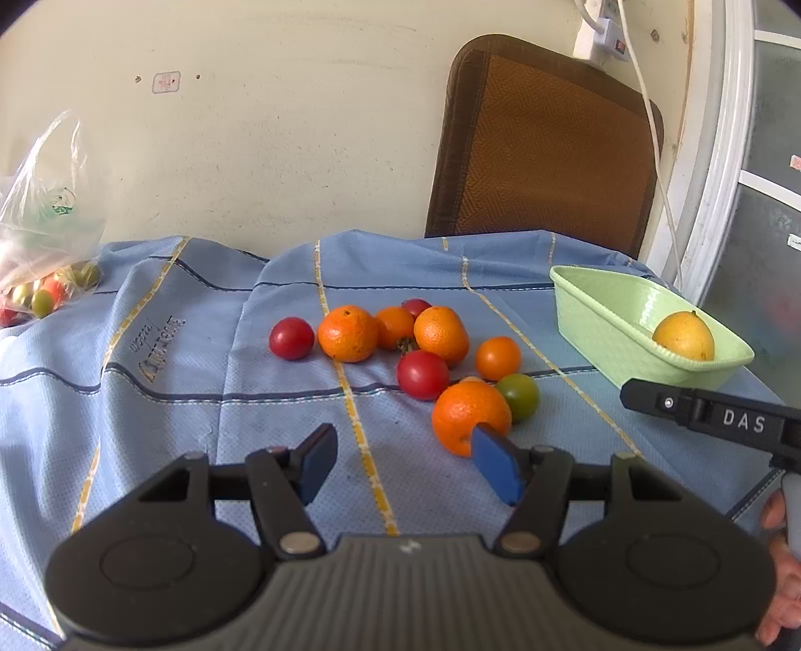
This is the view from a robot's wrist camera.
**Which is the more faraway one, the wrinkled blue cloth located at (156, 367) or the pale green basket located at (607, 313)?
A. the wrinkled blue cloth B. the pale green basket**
B.

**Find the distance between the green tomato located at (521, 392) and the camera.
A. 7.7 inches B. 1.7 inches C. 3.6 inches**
A.

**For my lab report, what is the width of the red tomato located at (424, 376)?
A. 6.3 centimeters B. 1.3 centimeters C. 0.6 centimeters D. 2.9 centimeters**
D.

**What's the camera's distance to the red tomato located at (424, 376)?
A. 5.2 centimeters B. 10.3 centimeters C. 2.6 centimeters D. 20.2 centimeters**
D.

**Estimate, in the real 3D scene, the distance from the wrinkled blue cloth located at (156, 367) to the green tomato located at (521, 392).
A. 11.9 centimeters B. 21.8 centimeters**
B.

